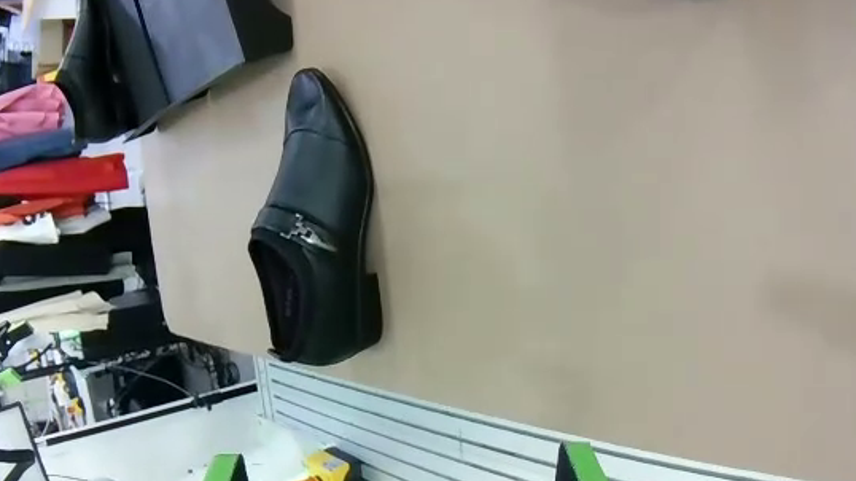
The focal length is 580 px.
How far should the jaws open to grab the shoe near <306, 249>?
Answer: around 9.9 centimeters
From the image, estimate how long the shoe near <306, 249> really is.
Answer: around 27.4 centimeters
